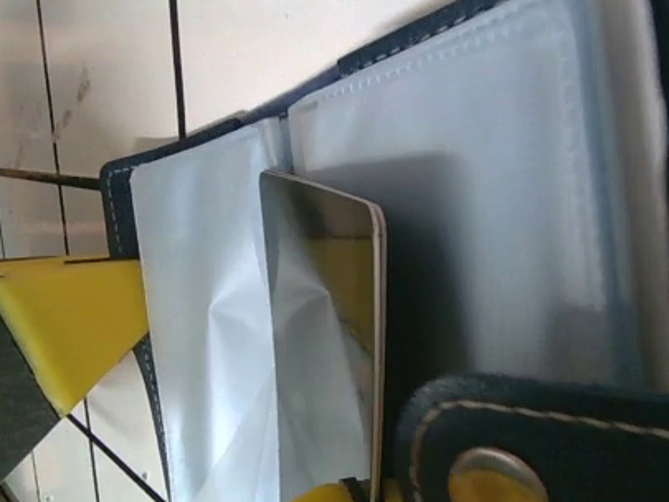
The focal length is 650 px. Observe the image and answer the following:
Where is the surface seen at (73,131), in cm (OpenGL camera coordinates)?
(-8.6, 3.9, -22.0)

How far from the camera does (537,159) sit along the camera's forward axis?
0.233 ft

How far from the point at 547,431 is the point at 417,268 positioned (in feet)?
0.13

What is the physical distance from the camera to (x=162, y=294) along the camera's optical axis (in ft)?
0.50

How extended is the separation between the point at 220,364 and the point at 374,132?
0.07 meters

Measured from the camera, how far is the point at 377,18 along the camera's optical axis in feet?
0.34

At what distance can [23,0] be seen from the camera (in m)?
0.24

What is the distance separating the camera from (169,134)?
0.17 metres

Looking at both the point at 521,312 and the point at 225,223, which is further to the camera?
the point at 225,223

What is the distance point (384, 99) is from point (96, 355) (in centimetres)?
10.3

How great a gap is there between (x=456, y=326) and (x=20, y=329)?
0.354ft

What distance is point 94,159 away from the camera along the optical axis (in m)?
0.21

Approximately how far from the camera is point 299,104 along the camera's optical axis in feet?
0.37

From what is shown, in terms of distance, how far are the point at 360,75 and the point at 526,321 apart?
4.5cm

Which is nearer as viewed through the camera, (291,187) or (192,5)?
(291,187)

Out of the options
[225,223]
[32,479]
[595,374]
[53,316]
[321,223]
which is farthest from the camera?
[32,479]

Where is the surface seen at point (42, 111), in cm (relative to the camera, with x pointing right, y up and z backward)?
(-10.6, 5.0, -24.2)

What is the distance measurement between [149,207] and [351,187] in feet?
0.23

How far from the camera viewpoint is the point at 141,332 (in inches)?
6.56

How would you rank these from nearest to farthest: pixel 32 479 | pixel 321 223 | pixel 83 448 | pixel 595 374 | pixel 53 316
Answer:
pixel 595 374
pixel 321 223
pixel 53 316
pixel 83 448
pixel 32 479

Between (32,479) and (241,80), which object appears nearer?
(241,80)

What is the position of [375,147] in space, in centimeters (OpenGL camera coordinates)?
(0.6, 1.5, -9.4)

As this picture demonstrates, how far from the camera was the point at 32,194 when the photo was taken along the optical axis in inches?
10.54
